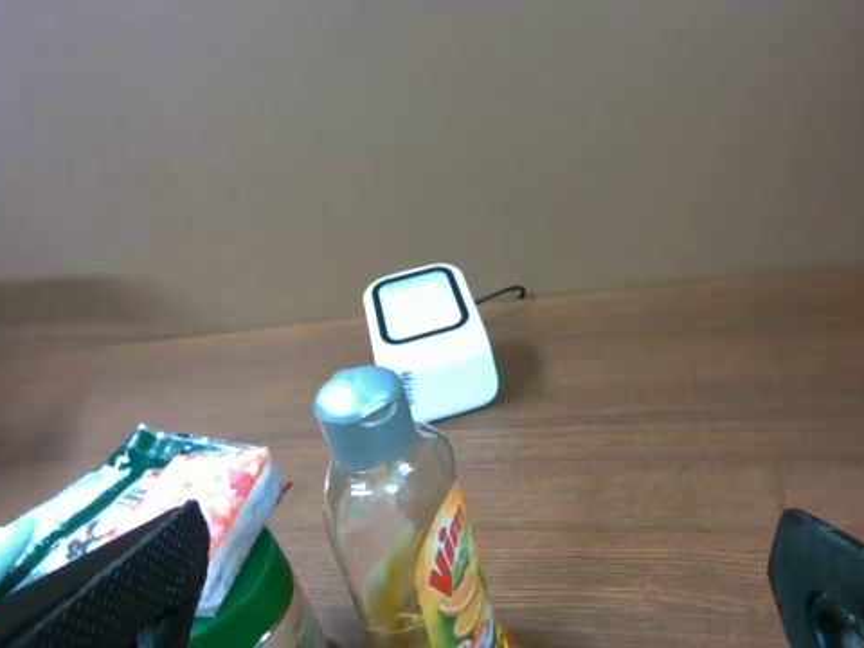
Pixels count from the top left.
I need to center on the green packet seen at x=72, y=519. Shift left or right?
Left, I think.
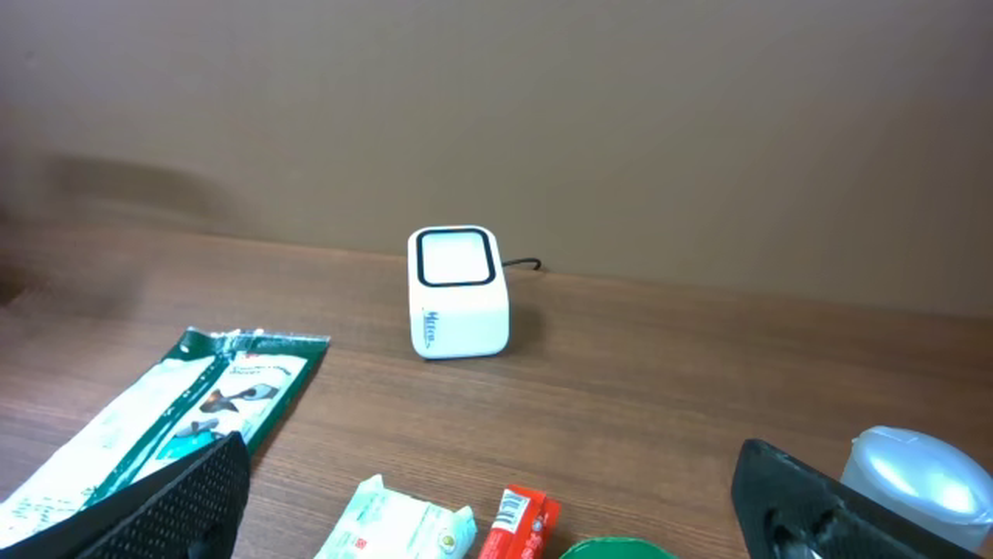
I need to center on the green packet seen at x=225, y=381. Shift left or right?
Left, I think.
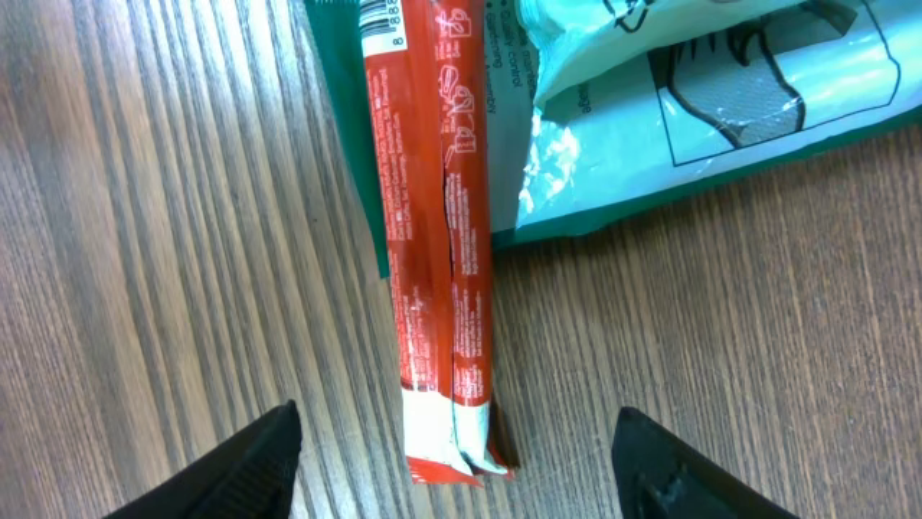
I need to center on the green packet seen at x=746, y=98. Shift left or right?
Right, I think.
